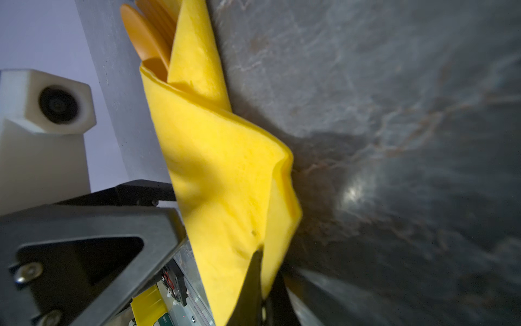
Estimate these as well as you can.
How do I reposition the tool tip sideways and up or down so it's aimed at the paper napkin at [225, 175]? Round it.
0.02m to the left / 0.04m up
